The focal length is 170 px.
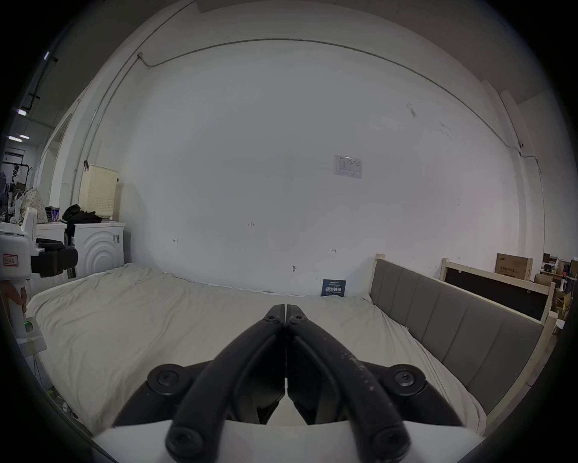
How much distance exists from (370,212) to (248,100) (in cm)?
136.8

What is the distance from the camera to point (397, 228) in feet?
3.902

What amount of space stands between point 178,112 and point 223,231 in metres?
1.289

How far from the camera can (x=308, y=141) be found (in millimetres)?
1172

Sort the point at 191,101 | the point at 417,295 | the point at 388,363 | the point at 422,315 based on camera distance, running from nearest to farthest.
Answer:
the point at 388,363 < the point at 422,315 < the point at 417,295 < the point at 191,101

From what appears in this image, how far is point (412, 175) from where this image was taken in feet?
3.862

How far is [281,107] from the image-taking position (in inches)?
45.60

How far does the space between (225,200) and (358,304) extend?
1170mm

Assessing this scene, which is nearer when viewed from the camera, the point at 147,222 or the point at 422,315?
the point at 422,315

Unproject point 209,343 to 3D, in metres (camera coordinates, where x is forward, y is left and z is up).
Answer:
(0.501, 0.296, -0.412)

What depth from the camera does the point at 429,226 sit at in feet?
3.892

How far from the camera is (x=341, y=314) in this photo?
0.852 meters

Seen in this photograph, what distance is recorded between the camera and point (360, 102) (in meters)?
1.158

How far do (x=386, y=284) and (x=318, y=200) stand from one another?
2.372ft

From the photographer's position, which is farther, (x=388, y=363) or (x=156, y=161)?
(x=156, y=161)

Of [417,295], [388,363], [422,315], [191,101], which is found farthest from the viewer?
[191,101]

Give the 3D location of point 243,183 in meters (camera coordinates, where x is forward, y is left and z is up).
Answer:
(1.180, 0.334, 0.350)

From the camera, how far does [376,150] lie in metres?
1.173

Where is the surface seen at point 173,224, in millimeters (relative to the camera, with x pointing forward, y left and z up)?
(1188, 943, 59)

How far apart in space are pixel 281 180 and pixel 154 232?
3.838 ft

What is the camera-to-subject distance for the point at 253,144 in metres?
1.169

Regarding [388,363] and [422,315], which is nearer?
[388,363]

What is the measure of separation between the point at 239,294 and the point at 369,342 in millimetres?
796
